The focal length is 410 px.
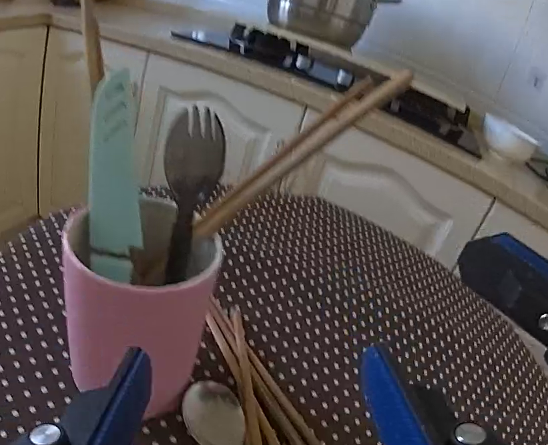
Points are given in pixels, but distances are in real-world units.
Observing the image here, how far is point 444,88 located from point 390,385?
129.0 cm

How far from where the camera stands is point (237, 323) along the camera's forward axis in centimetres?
30.5

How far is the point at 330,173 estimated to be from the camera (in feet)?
2.714

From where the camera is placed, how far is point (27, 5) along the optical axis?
1.043m

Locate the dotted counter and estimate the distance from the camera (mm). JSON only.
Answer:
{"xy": [386, 310], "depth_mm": 389}

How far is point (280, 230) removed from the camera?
0.459 m

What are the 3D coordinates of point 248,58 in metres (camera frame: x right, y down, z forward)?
(-0.054, -0.369, 0.873)

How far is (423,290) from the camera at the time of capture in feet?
1.450

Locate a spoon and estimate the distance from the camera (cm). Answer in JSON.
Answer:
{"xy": [215, 417], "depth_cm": 22.4}

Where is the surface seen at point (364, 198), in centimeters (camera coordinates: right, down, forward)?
(18.1, -4.9, 81.7)

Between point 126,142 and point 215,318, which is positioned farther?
point 215,318

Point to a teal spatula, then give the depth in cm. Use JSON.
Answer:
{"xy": [113, 177], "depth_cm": 19.6}

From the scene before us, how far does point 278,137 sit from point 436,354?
0.591 m

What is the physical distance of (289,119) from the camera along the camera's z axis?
0.817 metres

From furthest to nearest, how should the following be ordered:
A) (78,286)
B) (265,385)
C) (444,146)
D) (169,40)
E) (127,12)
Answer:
1. (127,12)
2. (169,40)
3. (444,146)
4. (265,385)
5. (78,286)

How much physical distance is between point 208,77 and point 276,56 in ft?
0.689

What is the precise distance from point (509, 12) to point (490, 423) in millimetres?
1211

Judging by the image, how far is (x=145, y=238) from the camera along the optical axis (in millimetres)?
218

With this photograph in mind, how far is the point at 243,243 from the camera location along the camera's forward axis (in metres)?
0.413

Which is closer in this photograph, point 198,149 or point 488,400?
point 198,149
